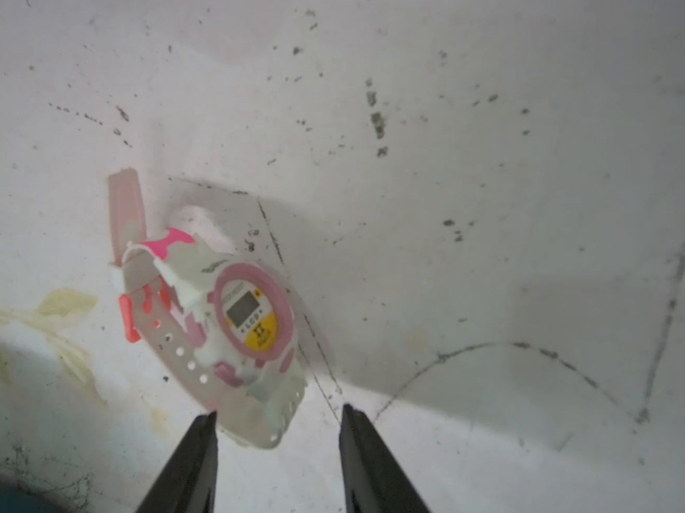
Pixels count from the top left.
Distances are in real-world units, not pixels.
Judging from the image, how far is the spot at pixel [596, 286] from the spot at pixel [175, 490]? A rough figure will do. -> approx. 11 centimetres
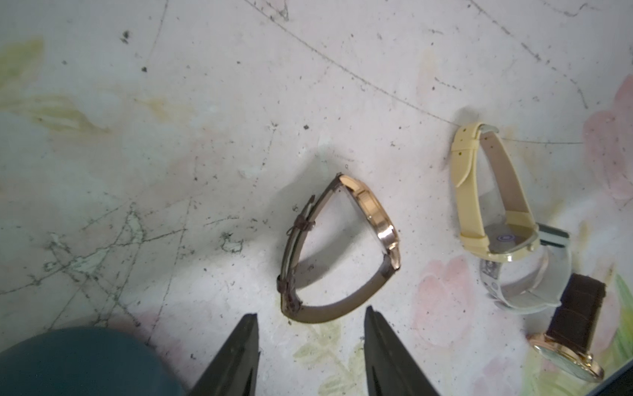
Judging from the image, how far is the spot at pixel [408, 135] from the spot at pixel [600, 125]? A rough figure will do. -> approx. 17 centimetres
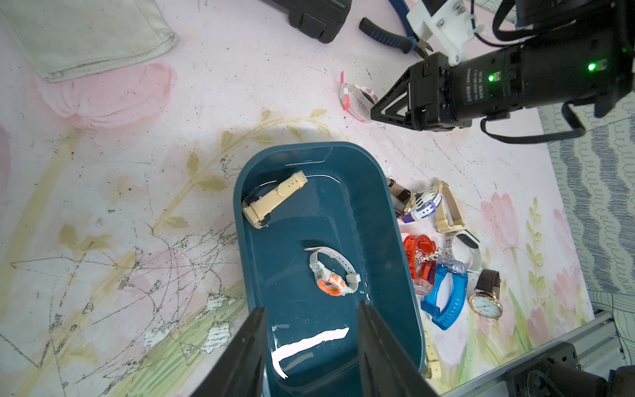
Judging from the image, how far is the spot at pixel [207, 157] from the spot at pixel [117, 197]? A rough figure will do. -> approx. 9 centimetres
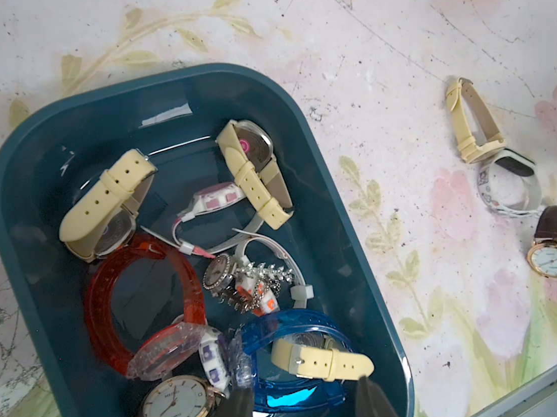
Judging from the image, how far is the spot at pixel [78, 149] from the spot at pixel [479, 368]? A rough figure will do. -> approx. 34 centimetres
